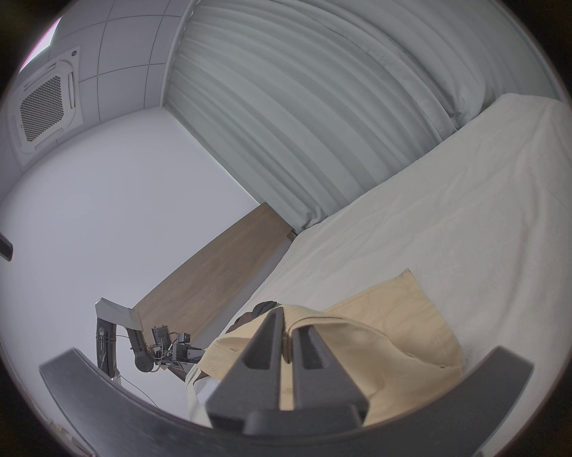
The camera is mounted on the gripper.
Q1. How far away from the viewer does the spot at [190, 145] sit?
A1. 141.0 centimeters

Q2. Can you estimate how far the spot at [407, 265] is from the spot at [344, 293]?
A2. 18.2 centimeters

Q3. How far does the camera sit from the spot at [419, 283]?
A3. 23.5 centimeters

